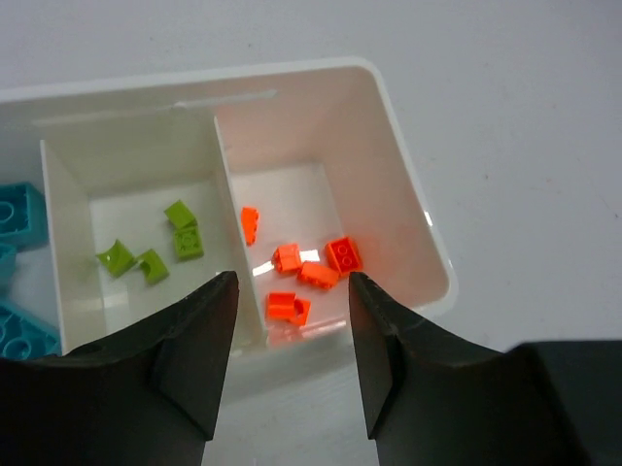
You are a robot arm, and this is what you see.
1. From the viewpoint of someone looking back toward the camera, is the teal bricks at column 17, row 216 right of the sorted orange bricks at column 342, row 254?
yes
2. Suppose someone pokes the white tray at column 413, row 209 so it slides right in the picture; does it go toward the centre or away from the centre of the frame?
away from the centre
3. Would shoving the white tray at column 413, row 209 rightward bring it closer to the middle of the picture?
no
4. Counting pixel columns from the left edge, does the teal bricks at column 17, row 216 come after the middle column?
no
